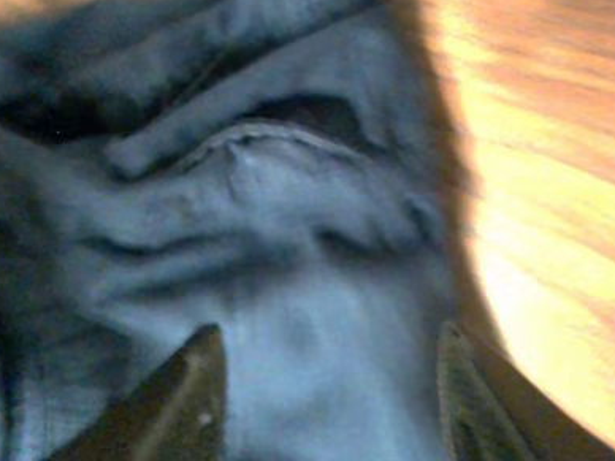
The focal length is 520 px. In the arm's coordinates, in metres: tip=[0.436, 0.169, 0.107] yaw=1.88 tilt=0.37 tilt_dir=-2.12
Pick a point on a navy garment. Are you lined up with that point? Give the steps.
Navy garment: pixel (181, 151)
Spot straight below the gripper: (400, 225)
Error right in the picture ≈ -0.093 m
Error up in the picture ≈ 0.025 m
Picture right, in the arm's axes = (cos(yaw), sin(yaw)) = (cos(1.88), sin(1.88)) = (-0.304, 0.953)
Picture up, in the arm's axes = (-sin(yaw), cos(yaw)) = (-0.953, -0.304)
Move = error right × picture right + error up × picture up = -0.093 × (-0.304, 0.953) + 0.025 × (-0.953, -0.304) = (0.004, -0.096) m
New position = tip + move = (0.436, 0.169) + (0.004, -0.096) = (0.440, 0.073) m
Length of the move = √(0.004² + (-0.096)²) = 0.096 m
Lined up (within 0.02 m)? 0.096 ≥ 0.02, so no
